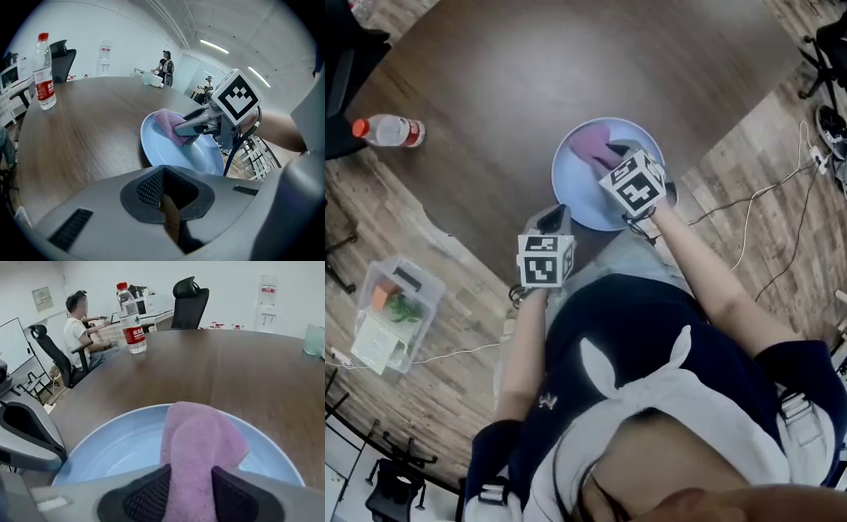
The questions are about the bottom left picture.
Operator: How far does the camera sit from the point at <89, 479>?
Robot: Estimated at 12.3 cm.
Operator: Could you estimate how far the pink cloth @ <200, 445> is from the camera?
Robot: 9.8 cm.
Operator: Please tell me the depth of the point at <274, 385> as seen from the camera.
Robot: I'd say 18.6 cm.
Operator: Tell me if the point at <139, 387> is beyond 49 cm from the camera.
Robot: no
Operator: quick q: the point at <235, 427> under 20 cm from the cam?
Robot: yes
